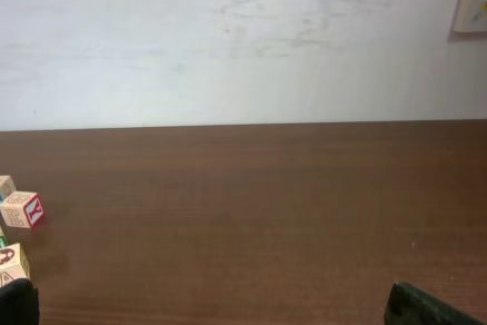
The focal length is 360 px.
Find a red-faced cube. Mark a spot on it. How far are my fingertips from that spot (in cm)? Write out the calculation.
Where the fingertips would meet: pixel (209, 299), depth ≈ 9.5 cm
Red-faced cube: pixel (21, 207), depth ≈ 38.9 cm
Ahead = object depth - fingertip depth = 38.9 - 9.5 = 29.4 cm
Right of the fingertips ≈ -20.4 cm
Down from the fingertips ≈ 0.9 cm
Distance = √(ahead² + right² + down²) = √(29.4² + (-20.4)² + 0.9²) = 35.8 cm
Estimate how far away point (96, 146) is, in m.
0.587
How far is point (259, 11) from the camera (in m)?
0.542
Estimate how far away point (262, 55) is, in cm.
57.5
